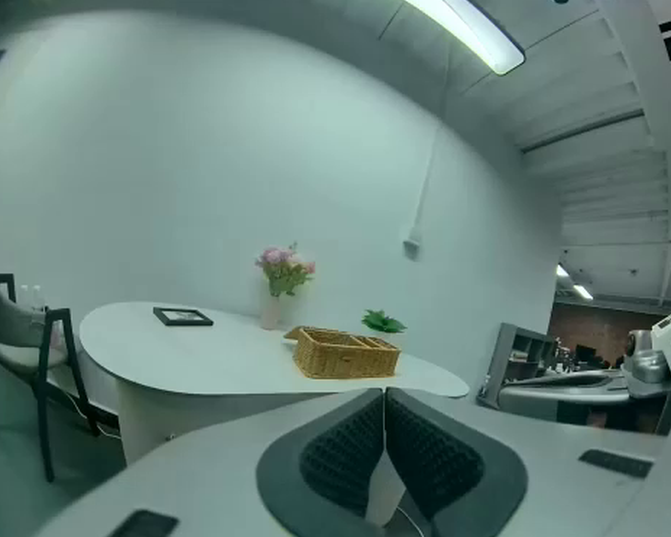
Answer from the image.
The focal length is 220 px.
Estimate how far from the lens the pink flower vase at (284, 290) is. In millimetres, please. A rough figure will do. Use a full sentence.

In camera coordinates, the pink flower vase at (284, 290) has a depth of 875 millimeters.

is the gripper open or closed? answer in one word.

closed

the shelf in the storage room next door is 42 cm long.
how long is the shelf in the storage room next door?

42 cm long

Give me the depth of the surface at (567, 216). In millimetres, please. A rough figure will do. Use a full sentence.

From where the picture was taken, the surface at (567, 216) is about 1969 millimeters away.

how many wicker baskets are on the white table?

there is one wicker basket on the table.

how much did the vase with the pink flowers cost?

i can't tell what the vase cost from a photo.

Depth-wise, which is further back, the surface at (414, 327) or the surface at (208, 204)? Use a full sentence.

For the surface at (414, 327) versus the surface at (208, 204), the deeper object is the surface at (414, 327).

Quick one: depth of the wicker box at (343, 351)? In millimetres, please. A rough figure will do. Use a full sentence.

The distance between the camera and the wicker box at (343, 351) comes out to 573 millimeters.

